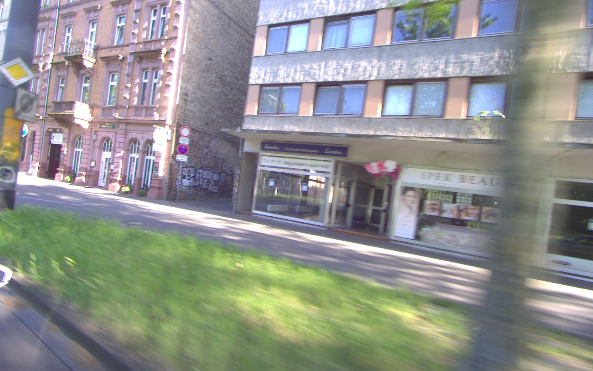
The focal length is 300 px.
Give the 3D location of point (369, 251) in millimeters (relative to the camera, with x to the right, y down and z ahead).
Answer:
(2253, 1740, 9540)

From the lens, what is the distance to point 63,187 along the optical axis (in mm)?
18637

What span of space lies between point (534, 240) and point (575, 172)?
10.7 m

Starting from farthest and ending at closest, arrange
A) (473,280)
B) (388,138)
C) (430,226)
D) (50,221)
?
(430,226) > (388,138) > (473,280) > (50,221)

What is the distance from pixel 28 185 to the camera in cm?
1728

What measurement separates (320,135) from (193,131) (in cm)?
991

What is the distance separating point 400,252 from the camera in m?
9.97

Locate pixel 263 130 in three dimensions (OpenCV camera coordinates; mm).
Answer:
(-1589, -2875, 14269)

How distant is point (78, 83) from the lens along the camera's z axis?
70.2ft

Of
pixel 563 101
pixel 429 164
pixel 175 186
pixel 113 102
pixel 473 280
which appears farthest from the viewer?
pixel 113 102

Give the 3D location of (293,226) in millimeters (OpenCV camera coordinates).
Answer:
(-176, 1345, 12935)

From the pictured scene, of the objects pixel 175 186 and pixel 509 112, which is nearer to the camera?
pixel 509 112

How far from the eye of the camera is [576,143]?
363 inches

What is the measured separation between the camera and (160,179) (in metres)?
17.2

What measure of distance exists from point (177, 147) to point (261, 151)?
572cm

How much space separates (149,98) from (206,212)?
8.75 m

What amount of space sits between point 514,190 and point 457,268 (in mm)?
8037

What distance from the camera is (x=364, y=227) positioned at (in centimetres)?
1533

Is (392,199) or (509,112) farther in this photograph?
(392,199)

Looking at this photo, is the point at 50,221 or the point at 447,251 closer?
the point at 50,221

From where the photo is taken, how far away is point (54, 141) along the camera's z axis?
2303 cm

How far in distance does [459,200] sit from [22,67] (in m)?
24.8

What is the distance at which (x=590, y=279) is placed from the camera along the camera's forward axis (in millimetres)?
9067
